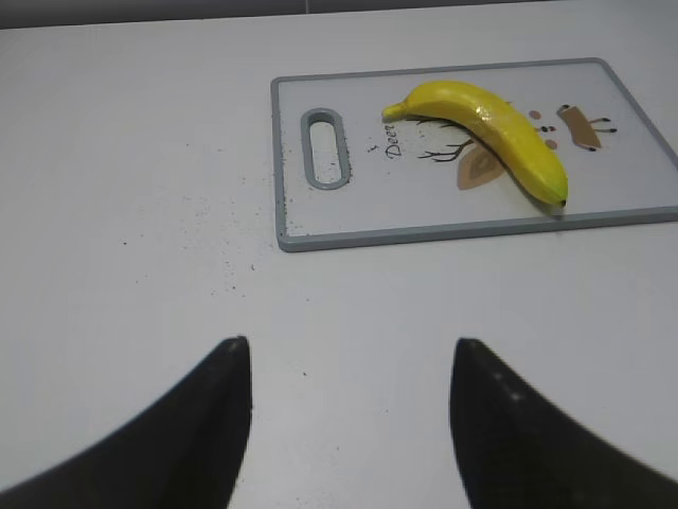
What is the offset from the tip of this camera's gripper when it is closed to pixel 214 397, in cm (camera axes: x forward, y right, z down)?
(-2.9, -2.4, -0.5)

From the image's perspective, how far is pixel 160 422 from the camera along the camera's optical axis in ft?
0.268

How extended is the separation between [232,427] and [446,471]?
0.827 feet

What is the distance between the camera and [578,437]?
7.9 centimetres

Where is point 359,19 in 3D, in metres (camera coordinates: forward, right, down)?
(0.640, 0.022, -0.269)

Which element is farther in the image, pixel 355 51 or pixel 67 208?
pixel 355 51

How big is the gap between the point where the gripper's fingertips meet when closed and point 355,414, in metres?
0.235

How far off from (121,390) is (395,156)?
29.9cm

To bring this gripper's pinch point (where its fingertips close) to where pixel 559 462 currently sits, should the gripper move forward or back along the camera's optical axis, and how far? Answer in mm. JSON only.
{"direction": "back", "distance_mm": 48}

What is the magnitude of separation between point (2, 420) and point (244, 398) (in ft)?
1.060

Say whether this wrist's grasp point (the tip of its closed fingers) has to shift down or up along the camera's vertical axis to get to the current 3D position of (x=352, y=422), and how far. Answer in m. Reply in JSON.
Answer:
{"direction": "down", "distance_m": 0.086}

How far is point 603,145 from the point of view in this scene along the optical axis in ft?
1.584

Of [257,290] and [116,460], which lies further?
[257,290]

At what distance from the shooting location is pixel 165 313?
0.393m

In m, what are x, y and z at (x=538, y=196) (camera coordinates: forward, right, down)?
(0.429, 0.162, -0.035)

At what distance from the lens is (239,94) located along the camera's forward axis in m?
0.557

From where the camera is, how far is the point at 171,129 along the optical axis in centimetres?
52.6

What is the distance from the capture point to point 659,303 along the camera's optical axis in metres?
0.382

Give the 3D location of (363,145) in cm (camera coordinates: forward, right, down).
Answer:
(49.6, 2.1, -8.9)

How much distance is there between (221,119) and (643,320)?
41.4 centimetres

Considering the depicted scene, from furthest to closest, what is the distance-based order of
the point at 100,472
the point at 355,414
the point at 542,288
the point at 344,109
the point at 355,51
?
1. the point at 355,51
2. the point at 344,109
3. the point at 542,288
4. the point at 355,414
5. the point at 100,472

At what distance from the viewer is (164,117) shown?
0.538 metres

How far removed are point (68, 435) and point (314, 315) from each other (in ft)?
0.582

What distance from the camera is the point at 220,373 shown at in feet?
0.321

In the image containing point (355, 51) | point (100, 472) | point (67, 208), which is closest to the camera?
point (100, 472)

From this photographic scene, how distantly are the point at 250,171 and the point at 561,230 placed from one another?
278 millimetres

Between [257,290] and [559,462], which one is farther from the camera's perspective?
[257,290]
